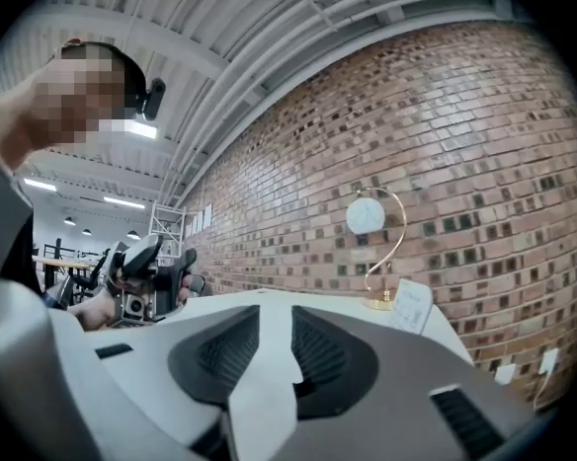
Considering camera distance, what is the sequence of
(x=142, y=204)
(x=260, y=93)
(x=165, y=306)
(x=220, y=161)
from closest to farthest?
(x=165, y=306)
(x=260, y=93)
(x=220, y=161)
(x=142, y=204)

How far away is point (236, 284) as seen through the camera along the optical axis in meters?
1.102

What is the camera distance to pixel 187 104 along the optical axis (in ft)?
4.454

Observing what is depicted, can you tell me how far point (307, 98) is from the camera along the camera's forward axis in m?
0.906

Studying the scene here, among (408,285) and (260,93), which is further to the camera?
(260,93)

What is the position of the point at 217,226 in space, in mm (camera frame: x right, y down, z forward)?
(-729, -41, 1441)

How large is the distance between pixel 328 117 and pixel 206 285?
1862mm

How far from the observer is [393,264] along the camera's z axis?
504mm

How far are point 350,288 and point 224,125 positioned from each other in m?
2.469

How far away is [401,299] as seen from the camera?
217 millimetres

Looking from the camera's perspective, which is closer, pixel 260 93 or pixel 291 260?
pixel 291 260

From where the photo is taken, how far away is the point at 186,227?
2320 millimetres

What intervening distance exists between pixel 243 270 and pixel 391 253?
3.122 feet

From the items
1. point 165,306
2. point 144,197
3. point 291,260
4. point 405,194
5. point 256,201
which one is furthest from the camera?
point 144,197

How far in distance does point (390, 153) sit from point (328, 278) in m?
0.630

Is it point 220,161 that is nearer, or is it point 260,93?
point 260,93

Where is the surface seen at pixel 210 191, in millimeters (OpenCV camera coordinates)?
(-992, -511, 1736)

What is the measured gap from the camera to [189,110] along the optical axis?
57.27 inches

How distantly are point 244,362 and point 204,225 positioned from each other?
193.4cm

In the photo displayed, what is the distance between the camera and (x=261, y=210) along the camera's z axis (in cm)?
103.3

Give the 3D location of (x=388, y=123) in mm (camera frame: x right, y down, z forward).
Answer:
(487, -507, 552)

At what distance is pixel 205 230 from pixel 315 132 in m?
1.579

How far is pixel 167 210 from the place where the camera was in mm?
2216
